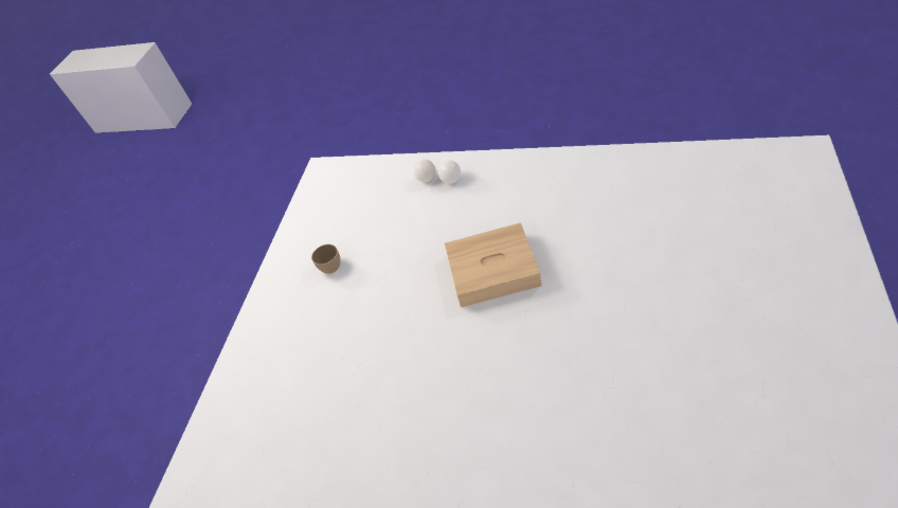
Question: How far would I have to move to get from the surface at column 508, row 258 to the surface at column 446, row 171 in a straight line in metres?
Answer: 0.243 m

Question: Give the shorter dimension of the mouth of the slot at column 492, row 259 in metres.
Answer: 0.019 m

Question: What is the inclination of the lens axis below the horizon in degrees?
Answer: 47°

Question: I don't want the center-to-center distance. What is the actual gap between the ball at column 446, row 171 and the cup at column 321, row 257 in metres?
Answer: 0.234 m

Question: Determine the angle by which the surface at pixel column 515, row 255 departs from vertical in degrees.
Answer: 90°

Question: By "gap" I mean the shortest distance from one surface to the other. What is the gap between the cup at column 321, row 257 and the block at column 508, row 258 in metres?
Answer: 0.184 m

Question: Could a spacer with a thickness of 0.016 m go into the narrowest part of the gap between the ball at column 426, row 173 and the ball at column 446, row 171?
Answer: no

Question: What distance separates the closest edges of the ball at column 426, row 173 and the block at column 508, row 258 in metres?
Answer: 0.183 m

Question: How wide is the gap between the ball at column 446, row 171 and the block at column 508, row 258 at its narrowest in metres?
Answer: 0.160 m

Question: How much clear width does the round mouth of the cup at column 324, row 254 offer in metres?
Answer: 0.043 m

